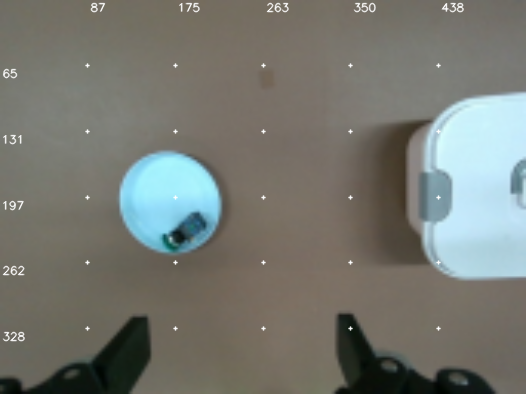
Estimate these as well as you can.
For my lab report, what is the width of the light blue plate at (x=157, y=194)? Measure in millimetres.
The span of the light blue plate at (x=157, y=194) from edge to edge is 186 millimeters.

